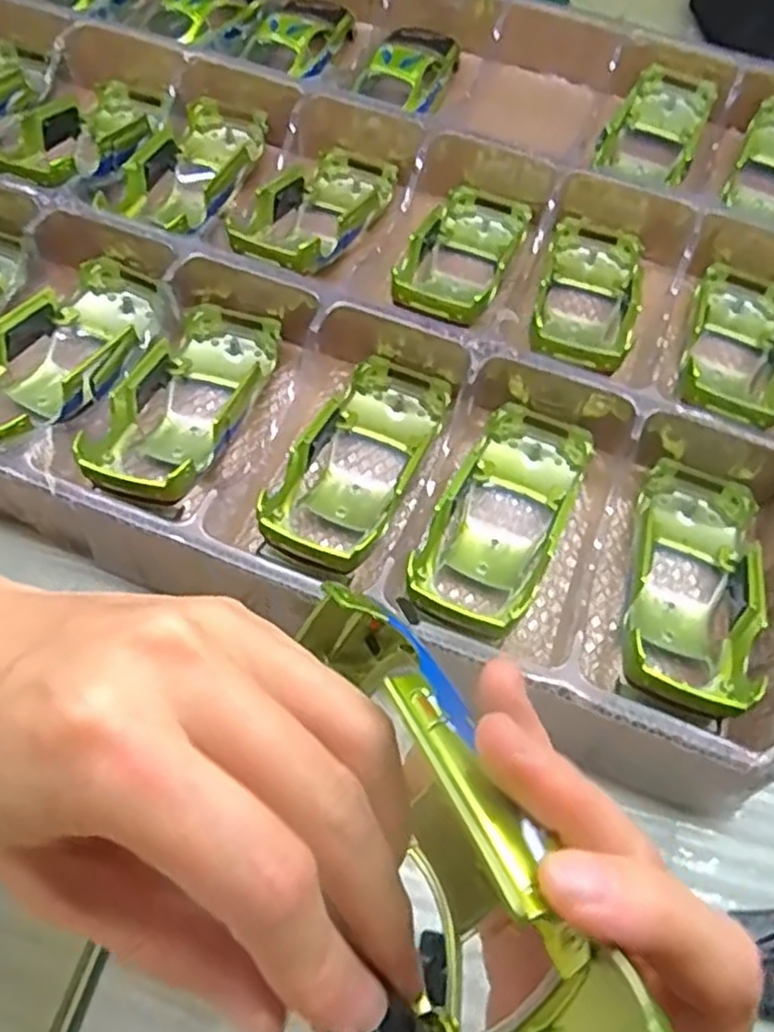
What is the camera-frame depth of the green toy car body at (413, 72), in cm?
49.4
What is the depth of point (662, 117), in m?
0.477
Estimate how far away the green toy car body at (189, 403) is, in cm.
36.3
